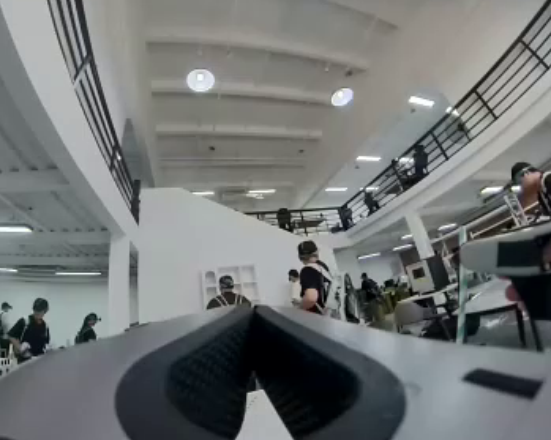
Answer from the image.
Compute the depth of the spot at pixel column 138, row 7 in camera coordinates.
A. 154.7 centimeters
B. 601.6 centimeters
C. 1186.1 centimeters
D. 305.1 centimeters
D. 305.1 centimeters
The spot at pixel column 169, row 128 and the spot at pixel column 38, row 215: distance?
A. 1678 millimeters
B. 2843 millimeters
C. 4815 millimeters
C. 4815 millimeters
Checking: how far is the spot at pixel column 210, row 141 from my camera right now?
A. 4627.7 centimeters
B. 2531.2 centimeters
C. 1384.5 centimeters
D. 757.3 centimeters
D. 757.3 centimeters
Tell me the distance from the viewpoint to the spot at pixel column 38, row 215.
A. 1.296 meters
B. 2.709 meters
B. 2.709 meters
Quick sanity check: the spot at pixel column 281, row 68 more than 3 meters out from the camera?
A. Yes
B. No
A. Yes
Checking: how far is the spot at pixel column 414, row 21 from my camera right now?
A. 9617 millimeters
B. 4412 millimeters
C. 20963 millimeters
B. 4412 millimeters
